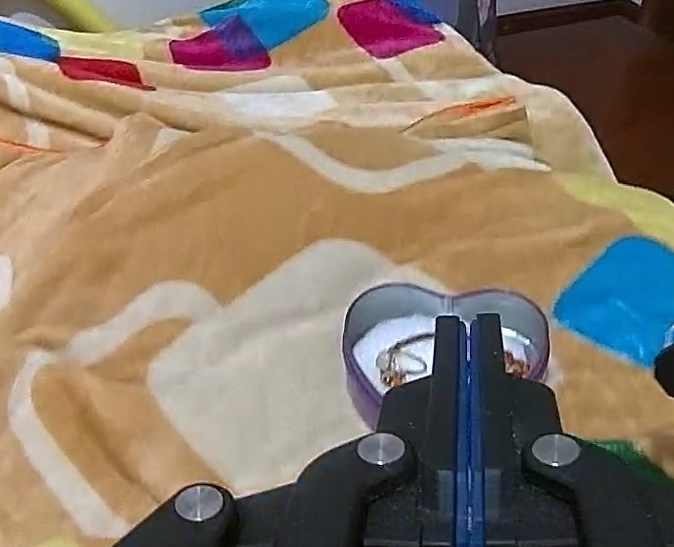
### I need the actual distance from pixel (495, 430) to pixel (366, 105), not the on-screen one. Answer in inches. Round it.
Roughly 22 inches.

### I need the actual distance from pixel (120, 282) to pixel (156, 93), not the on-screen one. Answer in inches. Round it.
Roughly 12 inches.

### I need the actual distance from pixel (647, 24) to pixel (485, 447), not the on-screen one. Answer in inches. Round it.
Roughly 92 inches.

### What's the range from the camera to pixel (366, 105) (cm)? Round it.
Estimated at 60 centimeters.

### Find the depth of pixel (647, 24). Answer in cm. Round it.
About 188 centimeters.

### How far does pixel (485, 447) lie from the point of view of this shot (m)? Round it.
It's roughly 0.08 meters from the lens.

